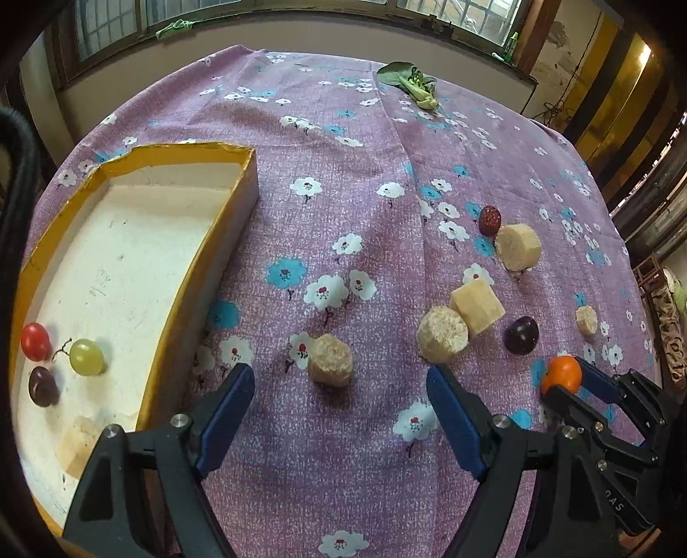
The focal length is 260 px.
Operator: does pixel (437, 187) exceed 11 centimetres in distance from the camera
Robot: Yes
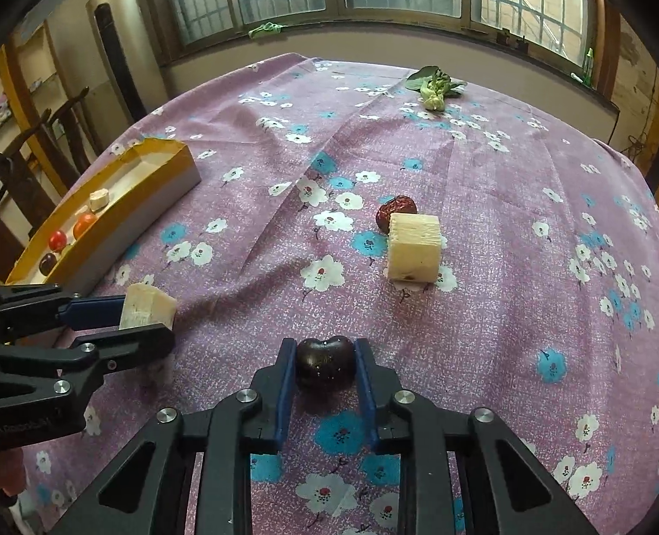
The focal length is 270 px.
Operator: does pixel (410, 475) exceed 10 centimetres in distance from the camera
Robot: No
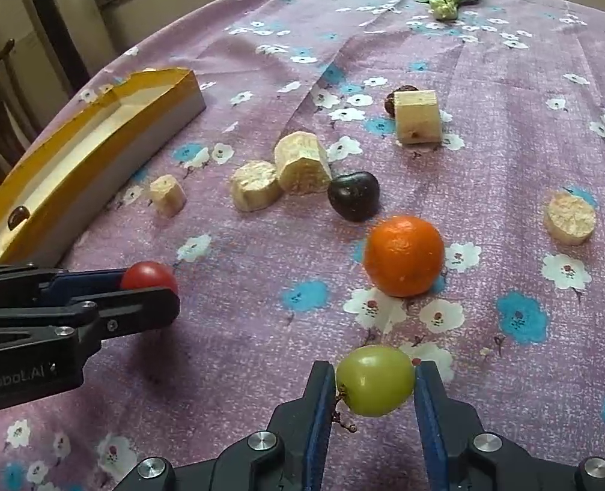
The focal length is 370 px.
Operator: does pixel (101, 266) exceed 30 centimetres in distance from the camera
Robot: No
